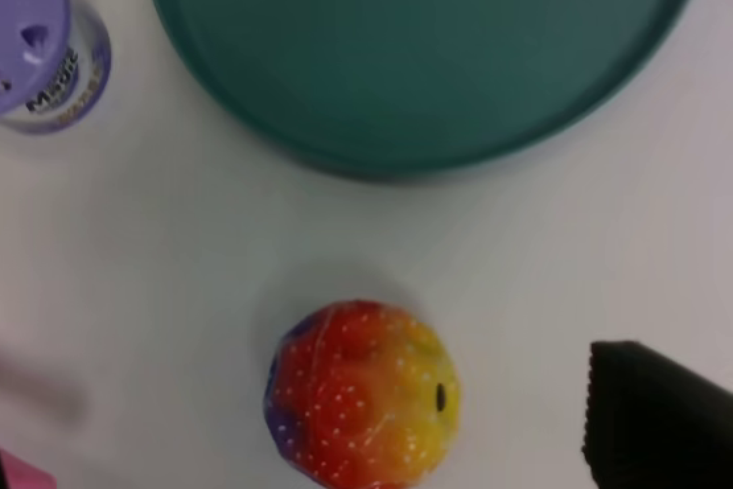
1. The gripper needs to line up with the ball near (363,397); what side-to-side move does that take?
1.7 centimeters to the right
